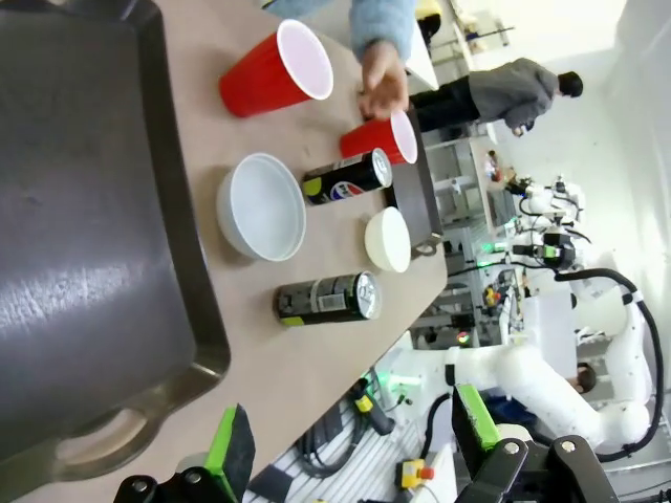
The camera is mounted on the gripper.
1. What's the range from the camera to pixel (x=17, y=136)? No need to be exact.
20 centimetres
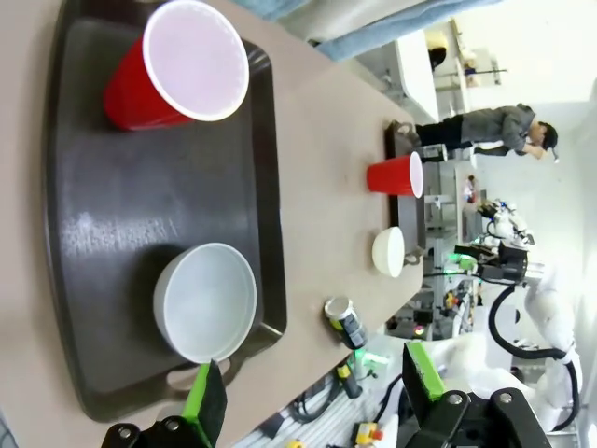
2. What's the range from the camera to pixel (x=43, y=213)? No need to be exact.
20 centimetres
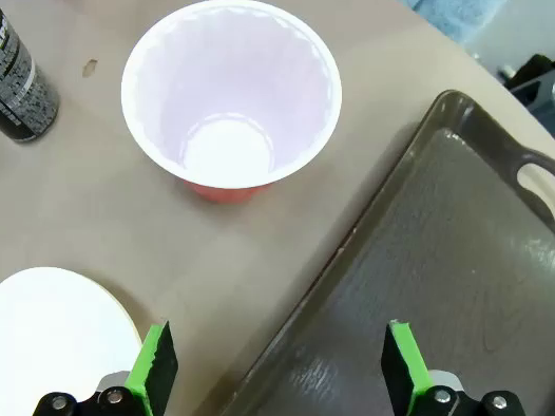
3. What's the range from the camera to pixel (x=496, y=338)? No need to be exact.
26 centimetres
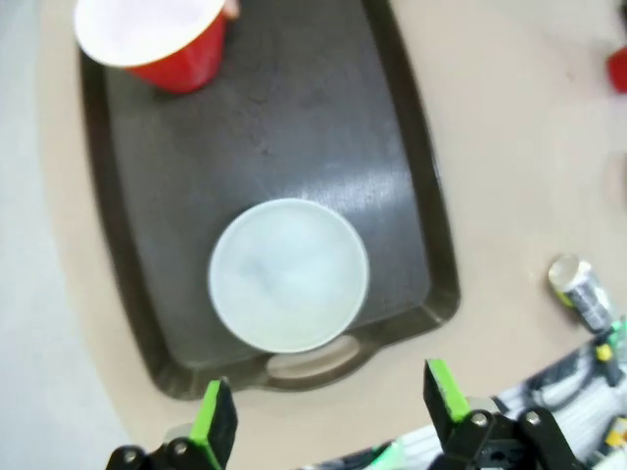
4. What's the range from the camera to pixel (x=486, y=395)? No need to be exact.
35 centimetres
